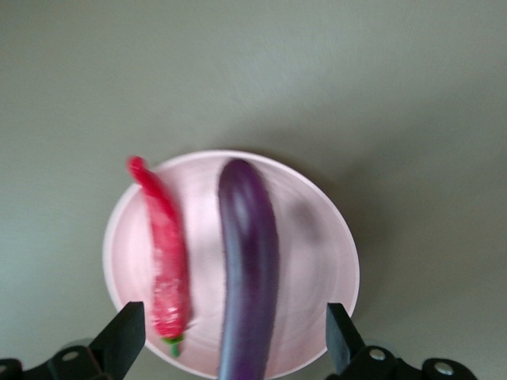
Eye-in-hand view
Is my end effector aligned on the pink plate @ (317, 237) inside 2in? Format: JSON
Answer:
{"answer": false}
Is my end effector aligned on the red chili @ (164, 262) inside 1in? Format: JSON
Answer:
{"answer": false}
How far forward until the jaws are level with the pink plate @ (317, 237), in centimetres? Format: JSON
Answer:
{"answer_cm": 7}
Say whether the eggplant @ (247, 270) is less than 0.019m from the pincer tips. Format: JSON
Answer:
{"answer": false}
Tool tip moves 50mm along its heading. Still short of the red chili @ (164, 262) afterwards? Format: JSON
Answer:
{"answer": true}
